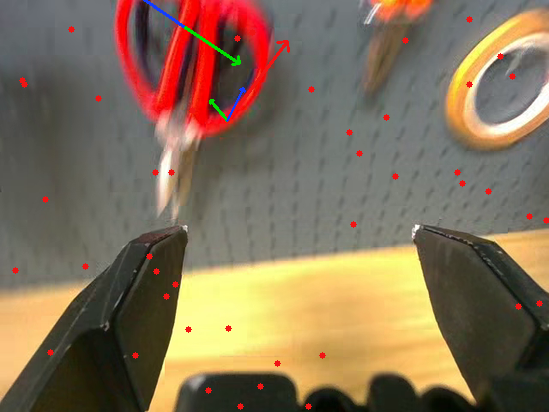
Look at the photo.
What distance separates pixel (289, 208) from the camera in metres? 0.321m
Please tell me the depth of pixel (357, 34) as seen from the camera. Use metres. 0.227m
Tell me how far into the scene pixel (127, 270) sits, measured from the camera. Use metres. 0.071m
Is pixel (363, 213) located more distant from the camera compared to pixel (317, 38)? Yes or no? yes
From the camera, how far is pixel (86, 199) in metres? 0.286m
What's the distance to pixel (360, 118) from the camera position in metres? 0.266m
